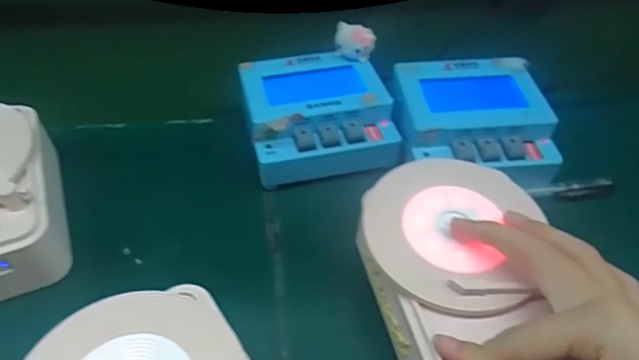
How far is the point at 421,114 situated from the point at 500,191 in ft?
0.265

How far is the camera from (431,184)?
0.302 meters

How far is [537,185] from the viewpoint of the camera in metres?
0.365

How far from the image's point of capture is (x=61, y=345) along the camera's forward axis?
229 mm

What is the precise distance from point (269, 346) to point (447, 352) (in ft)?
0.334

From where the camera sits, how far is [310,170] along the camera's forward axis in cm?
35.5

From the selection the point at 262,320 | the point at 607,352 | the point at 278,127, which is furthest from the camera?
the point at 278,127

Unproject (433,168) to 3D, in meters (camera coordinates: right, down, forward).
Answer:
(0.071, -0.007, 0.316)

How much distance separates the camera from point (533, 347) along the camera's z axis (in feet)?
0.699

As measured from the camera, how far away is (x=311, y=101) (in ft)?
1.166

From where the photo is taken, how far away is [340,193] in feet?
1.173

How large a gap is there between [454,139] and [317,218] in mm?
108

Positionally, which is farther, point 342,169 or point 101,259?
point 342,169

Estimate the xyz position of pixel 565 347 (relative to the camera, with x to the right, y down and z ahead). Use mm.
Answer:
(99, 68, 205)

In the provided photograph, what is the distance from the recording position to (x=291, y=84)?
1.239 ft

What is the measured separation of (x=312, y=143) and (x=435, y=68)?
11.4 centimetres

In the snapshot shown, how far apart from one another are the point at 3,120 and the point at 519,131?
1.124ft

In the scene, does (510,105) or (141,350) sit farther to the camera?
(510,105)

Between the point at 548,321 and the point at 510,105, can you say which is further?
the point at 510,105

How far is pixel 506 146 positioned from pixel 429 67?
8.4 centimetres

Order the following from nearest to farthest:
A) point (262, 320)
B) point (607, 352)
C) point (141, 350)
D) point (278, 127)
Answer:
point (607, 352), point (141, 350), point (262, 320), point (278, 127)

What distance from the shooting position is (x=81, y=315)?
23.8 cm

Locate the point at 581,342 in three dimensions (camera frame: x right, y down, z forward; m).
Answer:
(0.104, 0.064, 0.201)
